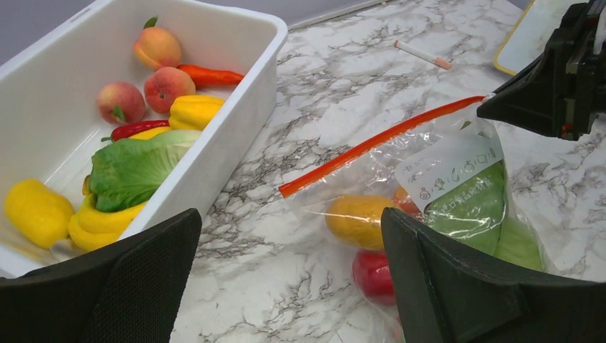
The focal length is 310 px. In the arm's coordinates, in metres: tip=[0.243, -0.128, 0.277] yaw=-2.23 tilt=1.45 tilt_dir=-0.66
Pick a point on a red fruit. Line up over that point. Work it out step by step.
Red fruit: pixel (373, 281)
Going straight down, the gripper lands at: (302, 311)
Offset right in the picture ~ 0.075 m
Offset up in the picture ~ 0.015 m
Picture right, in the arm's axes = (cos(yaw), sin(yaw)) = (cos(-2.23), sin(-2.23)) = (-0.612, -0.790)
Picture up, in the arm's axes = (-sin(yaw), cos(yaw)) = (0.790, -0.612)
Move = offset right * picture right + offset up * picture up = 0.075 * (-0.612, -0.790) + 0.015 * (0.790, -0.612) = (-0.034, -0.068) m
Goal = tip + move = (0.243, -0.128) + (-0.034, -0.068) = (0.209, -0.196) m
Distance to move = sqrt((-0.034)**2 + (-0.068)**2) = 0.076 m
Already lined up (within 0.02 m)? 0.076 >= 0.02, so no
